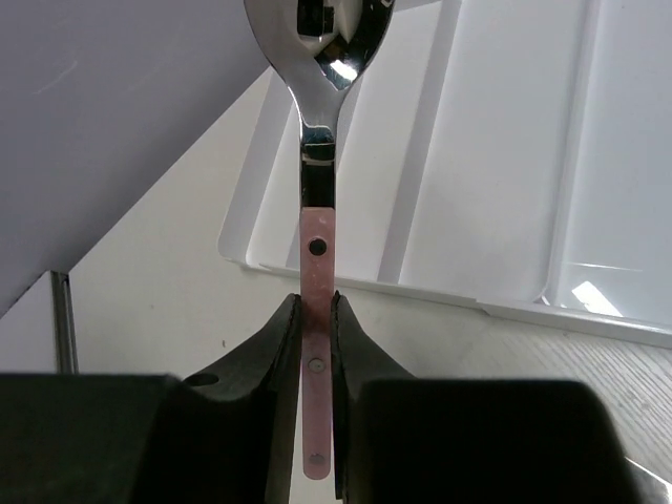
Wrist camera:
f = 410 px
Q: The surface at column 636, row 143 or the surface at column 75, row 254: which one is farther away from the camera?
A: surface at column 75, row 254
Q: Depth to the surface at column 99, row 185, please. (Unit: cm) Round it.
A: 52
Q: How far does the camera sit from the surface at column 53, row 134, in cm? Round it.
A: 45
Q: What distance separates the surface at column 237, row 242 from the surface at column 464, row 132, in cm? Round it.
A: 21
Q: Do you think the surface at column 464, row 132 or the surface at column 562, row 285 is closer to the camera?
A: surface at column 562, row 285
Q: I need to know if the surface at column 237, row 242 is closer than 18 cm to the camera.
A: no
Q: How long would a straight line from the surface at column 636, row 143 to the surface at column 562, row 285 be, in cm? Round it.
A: 10
